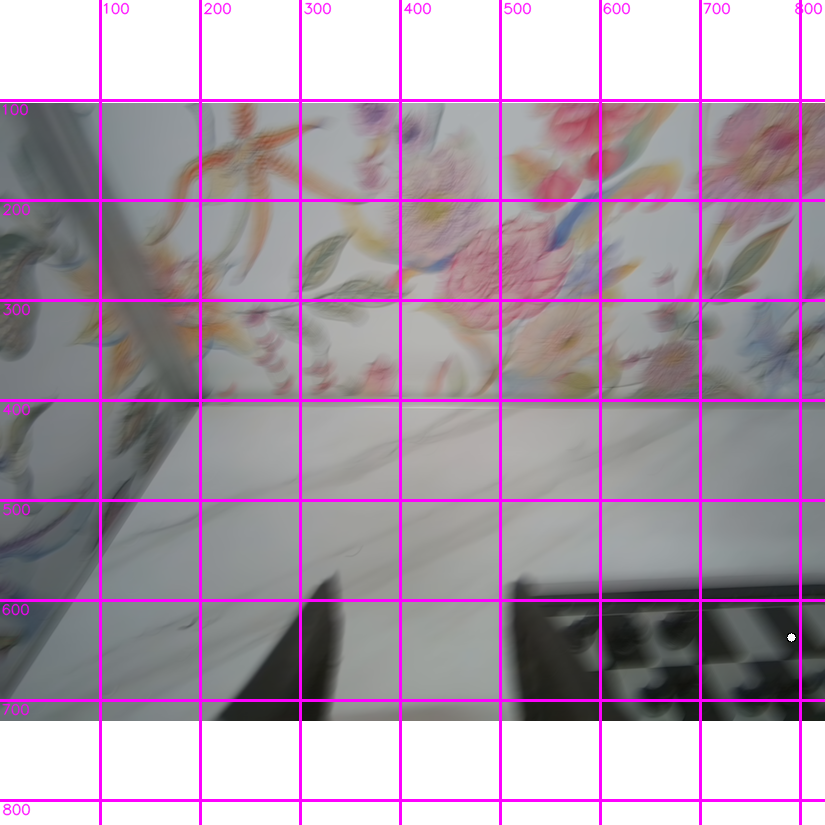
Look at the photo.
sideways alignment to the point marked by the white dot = right: 30 centimeters
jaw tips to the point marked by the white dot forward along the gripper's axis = 10 centimeters
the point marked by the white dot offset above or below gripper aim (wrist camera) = down: 19 centimeters
